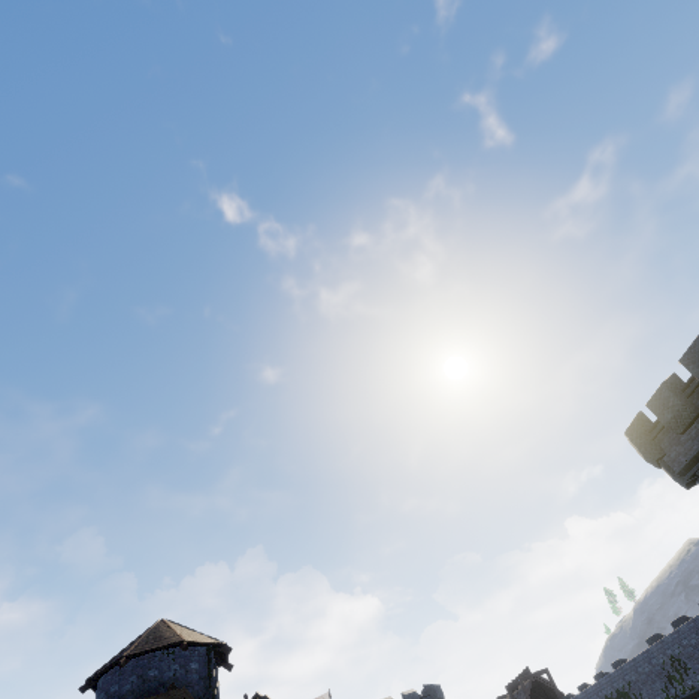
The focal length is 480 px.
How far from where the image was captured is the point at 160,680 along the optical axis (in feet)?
64.9

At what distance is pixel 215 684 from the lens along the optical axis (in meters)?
22.8

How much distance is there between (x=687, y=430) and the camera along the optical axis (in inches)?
750

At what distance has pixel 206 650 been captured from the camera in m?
21.7

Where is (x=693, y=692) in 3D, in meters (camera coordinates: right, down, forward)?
(17.63, 17.61, 22.60)

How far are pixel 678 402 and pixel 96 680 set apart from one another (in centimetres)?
2774

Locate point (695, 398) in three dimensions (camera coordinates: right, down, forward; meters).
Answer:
(14.02, 2.06, 18.68)

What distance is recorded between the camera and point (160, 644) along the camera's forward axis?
68.3ft

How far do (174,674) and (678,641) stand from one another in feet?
82.2

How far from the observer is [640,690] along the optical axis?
25921 millimetres

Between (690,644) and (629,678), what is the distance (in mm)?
6112

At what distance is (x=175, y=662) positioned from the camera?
2045 centimetres

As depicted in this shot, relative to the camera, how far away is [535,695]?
41.1 meters

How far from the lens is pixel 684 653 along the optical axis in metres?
23.0

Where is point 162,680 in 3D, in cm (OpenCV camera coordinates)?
(-795, 1422, 1980)
